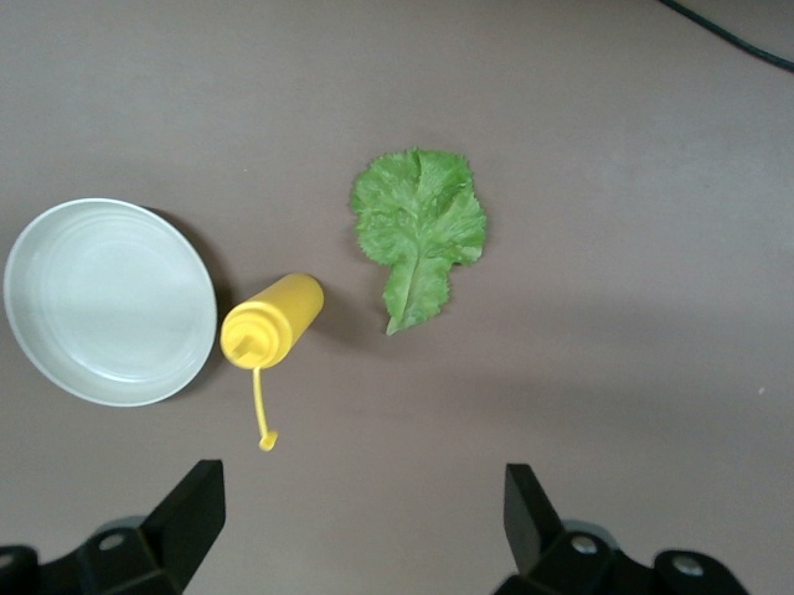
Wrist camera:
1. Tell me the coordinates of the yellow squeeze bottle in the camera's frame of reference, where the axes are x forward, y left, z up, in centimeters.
31.6, 8.4, -1.4
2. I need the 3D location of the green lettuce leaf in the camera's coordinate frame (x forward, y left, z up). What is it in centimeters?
42.3, -1.7, 6.2
